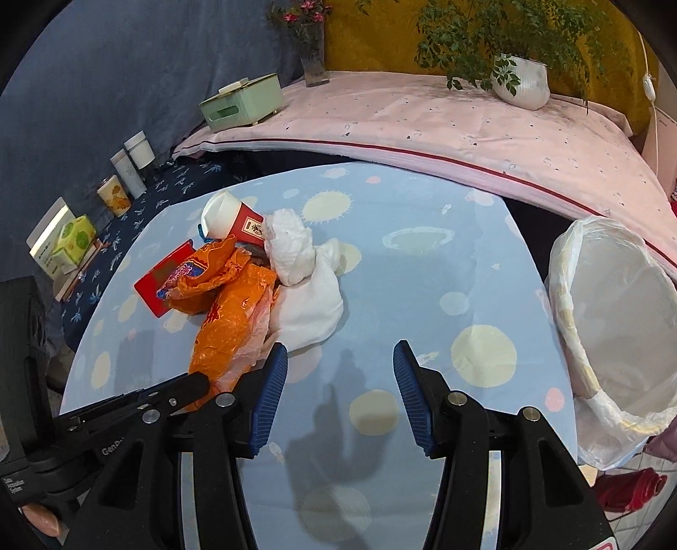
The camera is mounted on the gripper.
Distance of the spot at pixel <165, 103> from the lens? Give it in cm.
59.0 cm.
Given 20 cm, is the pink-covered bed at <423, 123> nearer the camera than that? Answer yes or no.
No.
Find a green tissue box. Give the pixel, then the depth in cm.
<241, 104>, 46.9 cm
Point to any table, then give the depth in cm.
<423, 275>, 22.4 cm
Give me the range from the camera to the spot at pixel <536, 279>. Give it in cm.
19.5 cm.
